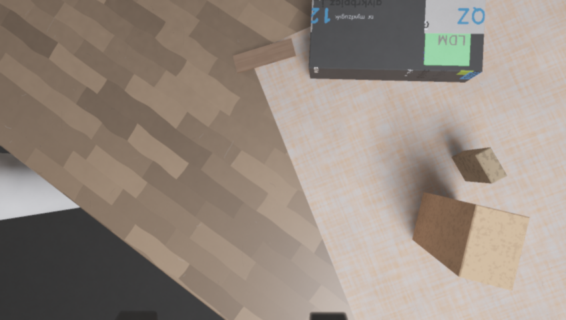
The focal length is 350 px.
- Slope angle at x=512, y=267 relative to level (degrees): 0
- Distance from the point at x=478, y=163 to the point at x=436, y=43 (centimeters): 11.9
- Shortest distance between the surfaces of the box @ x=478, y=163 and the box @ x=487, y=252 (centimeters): 2.1
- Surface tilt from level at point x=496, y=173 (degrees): 0
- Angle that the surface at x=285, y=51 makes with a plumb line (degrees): 90
